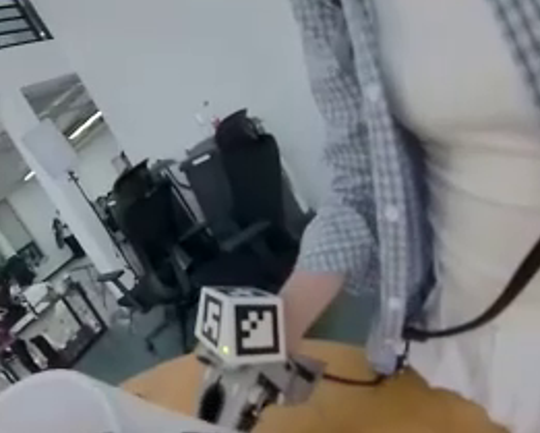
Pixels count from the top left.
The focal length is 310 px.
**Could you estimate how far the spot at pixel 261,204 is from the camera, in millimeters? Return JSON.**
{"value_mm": 1625}

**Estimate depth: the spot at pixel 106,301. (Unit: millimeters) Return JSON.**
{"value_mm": 2494}

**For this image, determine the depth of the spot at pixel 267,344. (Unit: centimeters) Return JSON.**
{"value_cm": 29.0}

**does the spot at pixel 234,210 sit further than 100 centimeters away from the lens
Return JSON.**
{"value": true}

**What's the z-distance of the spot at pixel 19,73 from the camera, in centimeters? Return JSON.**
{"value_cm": 205.7}

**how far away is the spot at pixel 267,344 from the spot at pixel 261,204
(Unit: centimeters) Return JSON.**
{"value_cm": 134.8}

